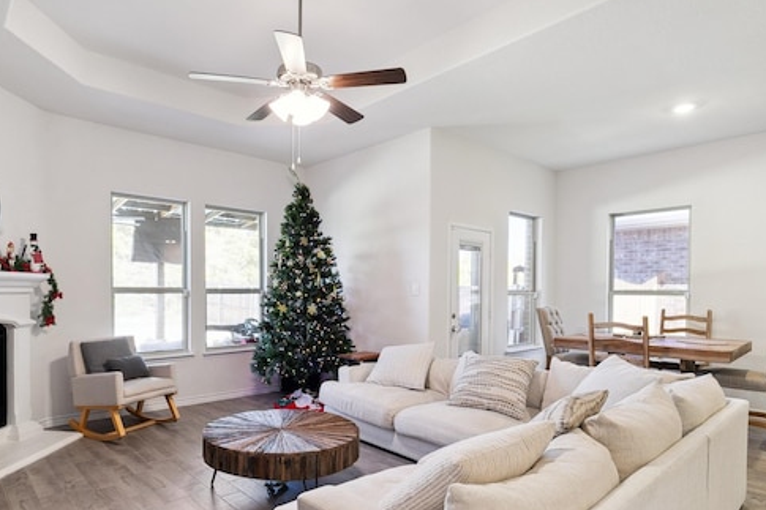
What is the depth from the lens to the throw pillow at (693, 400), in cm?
234.5
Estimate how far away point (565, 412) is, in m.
1.862
